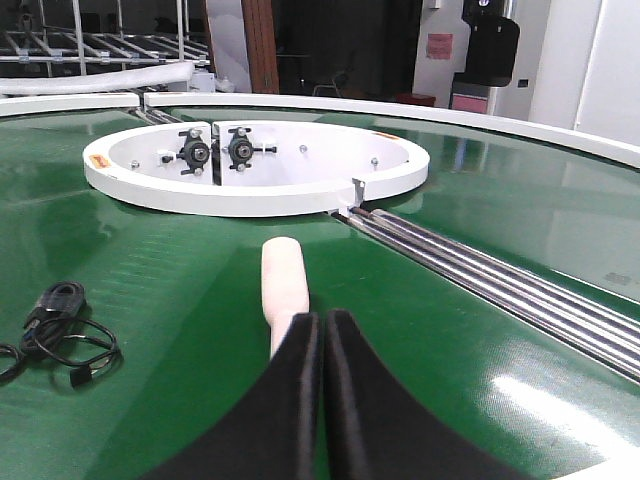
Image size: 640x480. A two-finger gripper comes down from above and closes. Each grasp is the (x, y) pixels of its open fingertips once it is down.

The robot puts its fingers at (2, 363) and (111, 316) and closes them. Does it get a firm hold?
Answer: Yes

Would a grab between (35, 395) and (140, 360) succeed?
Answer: No

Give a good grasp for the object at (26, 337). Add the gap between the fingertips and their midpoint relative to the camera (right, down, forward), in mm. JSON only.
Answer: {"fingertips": [[15, 336], [91, 314]], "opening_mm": 60, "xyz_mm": [-228, 86, 428]}

